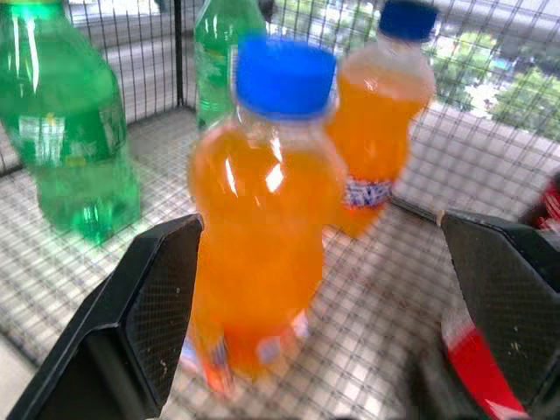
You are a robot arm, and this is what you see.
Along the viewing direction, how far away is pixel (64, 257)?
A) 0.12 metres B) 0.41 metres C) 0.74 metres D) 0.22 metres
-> D
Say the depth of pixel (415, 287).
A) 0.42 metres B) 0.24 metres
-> B
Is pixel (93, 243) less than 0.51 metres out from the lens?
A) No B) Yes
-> B
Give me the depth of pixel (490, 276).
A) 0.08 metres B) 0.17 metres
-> A
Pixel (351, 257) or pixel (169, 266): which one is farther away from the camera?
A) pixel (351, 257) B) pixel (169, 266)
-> A
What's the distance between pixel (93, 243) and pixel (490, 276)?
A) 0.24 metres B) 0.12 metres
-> A
